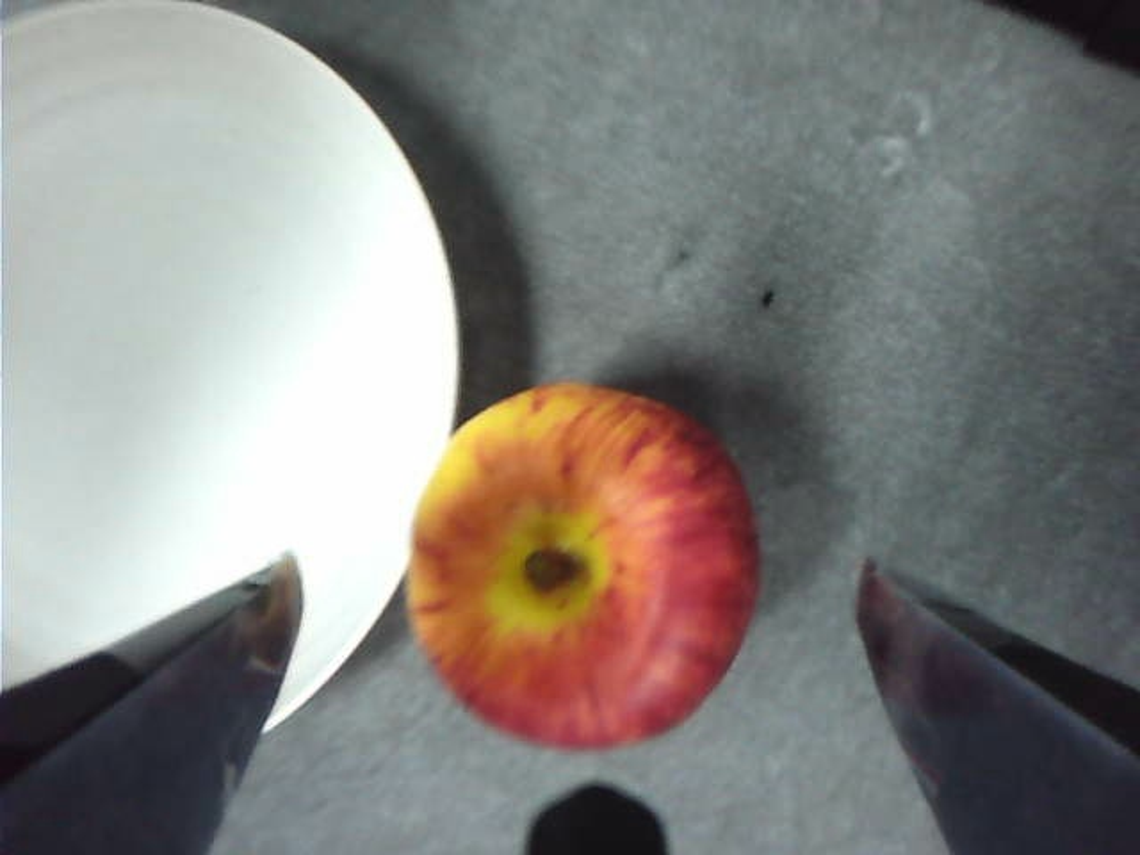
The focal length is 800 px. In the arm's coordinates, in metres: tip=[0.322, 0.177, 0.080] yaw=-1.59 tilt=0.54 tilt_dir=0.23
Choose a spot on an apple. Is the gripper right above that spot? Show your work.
Apple: at (583, 570)
Where the gripper would land: (589, 578)
Gap right in the image ≈ -0.001 m
Gap up in the image ≈ 0.001 m
Image right, in the arm's axes = (cos(yaw), sin(yaw)) = (cos(-1.59), sin(-1.59)) = (-0.019, -1.000)
Image up, in the arm's axes = (-sin(yaw), cos(yaw)) = (1.000, -0.019)
Move = gap right × image right + gap up × image up = -0.001 × (-0.019, -1.000) + 0.001 × (1.000, -0.019) = (0.001, 0.001) m
Goal = tip + move = (0.322, 0.177) + (0.001, 0.001) = (0.323, 0.178) m
Length of the move = √(0.001² + 0.001²) = 0.001 m
Lined up (within 0.02 m)? 0.001 < 0.02, so yes
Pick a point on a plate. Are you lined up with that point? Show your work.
Plate: at (232, 346)
Where the gripper would land: (589, 578)
Gap right in the image ≈ -0.109 m
Gap up in the image ≈ 0.060 m
Image right, in the arm's axes = (cos(yaw), sin(yaw)) = (cos(-1.59), sin(-1.59)) = (-0.019, -1.000)
Image up, in the arm's axes = (-sin(yaw), cos(yaw)) = (1.000, -0.019)
Move = gap right × image right + gap up × image up = -0.109 × (-0.019, -1.000) + 0.060 × (1.000, -0.019) = (0.062, 0.108) m
Goal = tip + move = (0.322, 0.177) + (0.062, 0.108) = (0.384, 0.285) m
Length of the move = √(0.062² + 0.108²) = 0.125 m
Lined up (within 0.02 m)? 0.125 ≥ 0.02, so no
